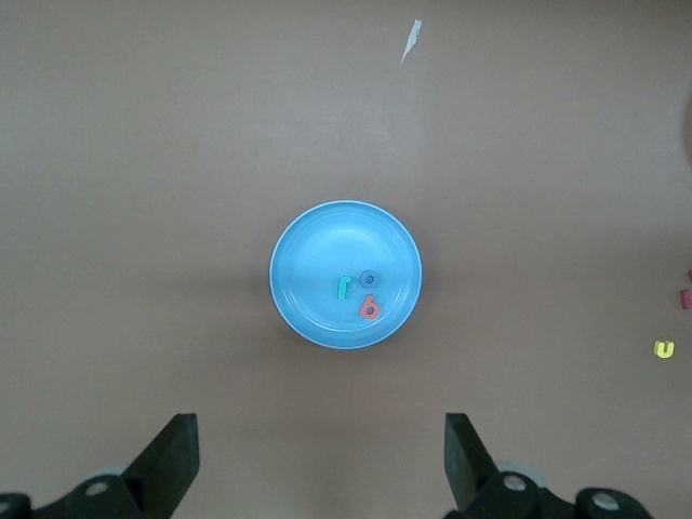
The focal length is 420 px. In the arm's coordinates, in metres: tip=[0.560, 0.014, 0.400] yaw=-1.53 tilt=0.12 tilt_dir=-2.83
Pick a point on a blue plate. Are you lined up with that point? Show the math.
Blue plate: at (314, 249)
Going straight down, the gripper lands at: (332, 250)
Offset right in the picture: about -0.024 m
Offset up in the picture: about 0.003 m
Picture right, in the arm's axes = (cos(yaw), sin(yaw)) = (cos(-1.53), sin(-1.53)) = (0.041, -0.999)
Picture up, in the arm's axes = (-sin(yaw), cos(yaw)) = (0.999, 0.041)
Move = offset right * picture right + offset up * picture up = -0.024 * (0.041, -0.999) + 0.003 * (0.999, 0.041) = (0.002, 0.024) m
Goal = tip + move = (0.560, 0.014) + (0.002, 0.024) = (0.562, 0.038) m
Length of the move = sqrt(0.002^2 + 0.024^2) = 0.024 m
Lined up (within 0.02 m)? 0.024 >= 0.02, so no
